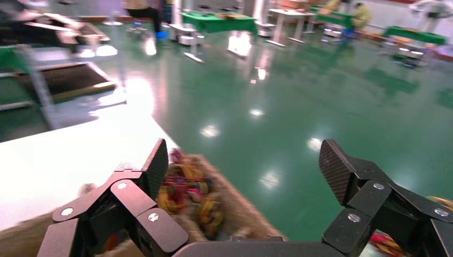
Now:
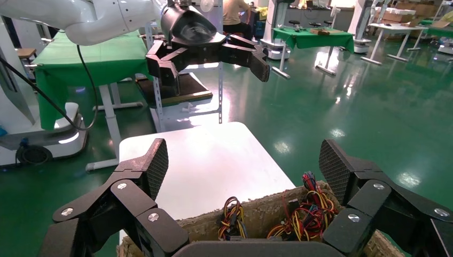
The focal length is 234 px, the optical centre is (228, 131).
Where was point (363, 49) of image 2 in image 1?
[268, 33]
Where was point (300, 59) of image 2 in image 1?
[215, 44]
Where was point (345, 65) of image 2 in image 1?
[255, 48]
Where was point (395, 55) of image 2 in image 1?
[294, 38]
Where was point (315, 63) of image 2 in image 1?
[228, 48]
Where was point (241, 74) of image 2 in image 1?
[155, 61]
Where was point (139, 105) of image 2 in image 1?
[27, 105]
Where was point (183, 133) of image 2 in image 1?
[73, 129]
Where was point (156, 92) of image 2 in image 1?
[40, 87]
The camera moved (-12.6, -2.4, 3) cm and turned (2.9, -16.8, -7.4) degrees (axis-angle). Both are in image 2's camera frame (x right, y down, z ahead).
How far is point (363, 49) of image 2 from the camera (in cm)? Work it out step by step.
Same point in image 1: (268, 33)
Lens distortion: small
With the camera's turn undone = (268, 33) rotated by (-2.9, 16.8, 7.4) degrees = (356, 48)
Disparity in x = 356 − 363 = -7 px, too small to triangulate
Depth by eye ≈ 491.6 cm
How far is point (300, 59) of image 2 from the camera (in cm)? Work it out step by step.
Same point in image 1: (215, 44)
Lens distortion: small
With the camera's turn undone = (215, 44) rotated by (-2.9, 16.8, 7.4) degrees = (295, 58)
Disparity in x = 295 − 300 = -5 px, too small to triangulate
Depth by eye ≈ 437.0 cm
